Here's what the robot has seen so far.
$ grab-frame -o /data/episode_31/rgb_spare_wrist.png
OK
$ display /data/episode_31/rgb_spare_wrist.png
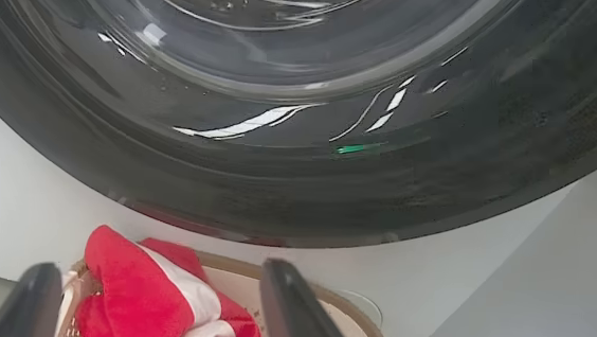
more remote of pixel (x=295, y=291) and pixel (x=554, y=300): pixel (x=554, y=300)
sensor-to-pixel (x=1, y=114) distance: 36cm
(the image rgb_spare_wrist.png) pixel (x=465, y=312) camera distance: 81cm
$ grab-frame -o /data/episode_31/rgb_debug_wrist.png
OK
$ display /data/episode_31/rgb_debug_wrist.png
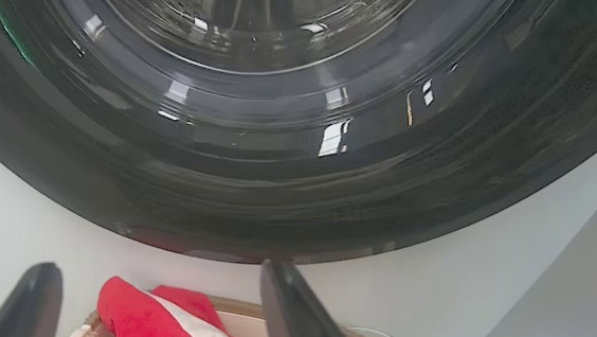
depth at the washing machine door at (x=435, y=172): 38cm
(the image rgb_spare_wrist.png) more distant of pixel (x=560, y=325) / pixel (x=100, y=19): pixel (x=560, y=325)
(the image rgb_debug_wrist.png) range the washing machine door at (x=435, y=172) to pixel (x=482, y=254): 14cm
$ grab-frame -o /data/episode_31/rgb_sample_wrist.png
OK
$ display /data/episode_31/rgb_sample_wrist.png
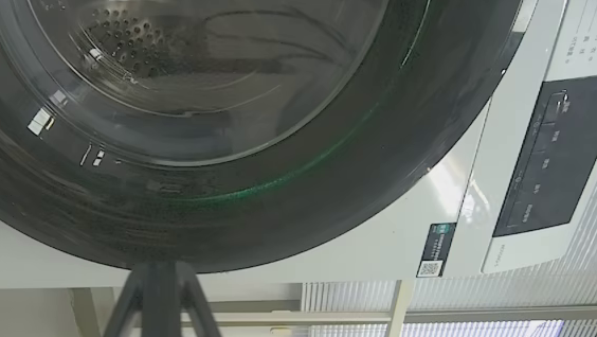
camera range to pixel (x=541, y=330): 187cm
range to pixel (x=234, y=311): 188cm
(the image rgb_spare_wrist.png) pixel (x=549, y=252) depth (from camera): 103cm
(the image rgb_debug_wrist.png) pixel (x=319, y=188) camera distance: 38cm
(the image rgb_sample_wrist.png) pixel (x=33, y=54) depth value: 42cm
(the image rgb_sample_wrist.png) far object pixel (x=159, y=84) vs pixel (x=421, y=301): pixel (x=421, y=301)
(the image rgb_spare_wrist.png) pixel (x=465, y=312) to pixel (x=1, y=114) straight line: 69cm
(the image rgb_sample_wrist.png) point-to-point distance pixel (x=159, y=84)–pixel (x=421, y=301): 149cm
